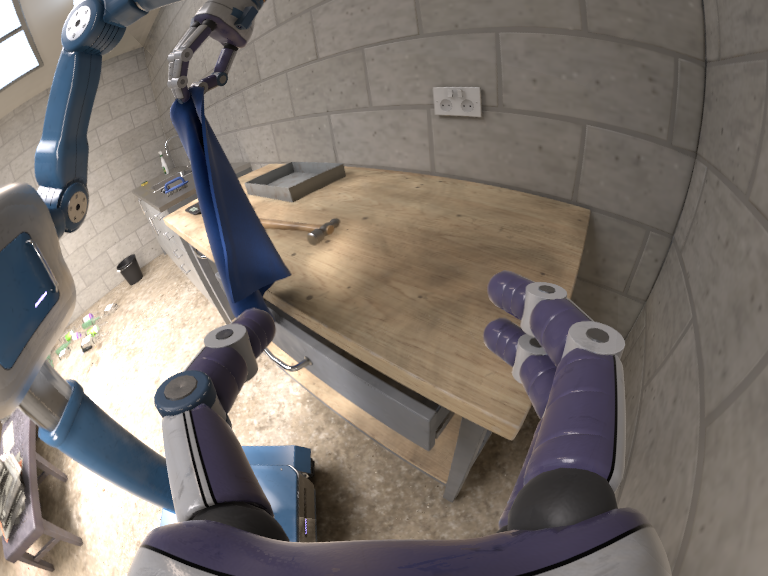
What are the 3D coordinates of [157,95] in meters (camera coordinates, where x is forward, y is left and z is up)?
(2.098, 2.466, 2.096)

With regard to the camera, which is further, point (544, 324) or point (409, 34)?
point (409, 34)

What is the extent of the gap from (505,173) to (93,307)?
4107mm

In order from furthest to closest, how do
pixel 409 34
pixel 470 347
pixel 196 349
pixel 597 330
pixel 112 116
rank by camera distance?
1. pixel 112 116
2. pixel 196 349
3. pixel 409 34
4. pixel 470 347
5. pixel 597 330

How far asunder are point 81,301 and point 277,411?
322.7cm

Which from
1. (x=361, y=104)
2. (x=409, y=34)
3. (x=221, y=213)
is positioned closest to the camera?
(x=221, y=213)

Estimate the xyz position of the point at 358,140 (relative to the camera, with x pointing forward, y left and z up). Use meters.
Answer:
(1.013, 0.095, 0.547)

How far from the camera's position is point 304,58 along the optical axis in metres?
0.903

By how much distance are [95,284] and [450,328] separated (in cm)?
400.3

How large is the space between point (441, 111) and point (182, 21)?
2170mm

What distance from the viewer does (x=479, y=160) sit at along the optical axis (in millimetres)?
780

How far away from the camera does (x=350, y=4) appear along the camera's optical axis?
0.658 metres

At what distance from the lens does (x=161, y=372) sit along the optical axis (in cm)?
153.0

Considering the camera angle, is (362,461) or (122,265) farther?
(122,265)

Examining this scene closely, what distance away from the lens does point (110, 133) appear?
196.7 cm

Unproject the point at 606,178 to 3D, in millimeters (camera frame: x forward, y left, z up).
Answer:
(566, -556, 273)

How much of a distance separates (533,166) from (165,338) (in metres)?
2.409

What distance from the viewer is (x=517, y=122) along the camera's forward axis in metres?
0.641

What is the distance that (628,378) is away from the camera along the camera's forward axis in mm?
578

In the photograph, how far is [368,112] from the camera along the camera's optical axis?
0.910 m

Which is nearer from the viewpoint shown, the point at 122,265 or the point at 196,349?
the point at 196,349

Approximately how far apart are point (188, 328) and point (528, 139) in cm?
227.1

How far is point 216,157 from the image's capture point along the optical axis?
30.4 centimetres
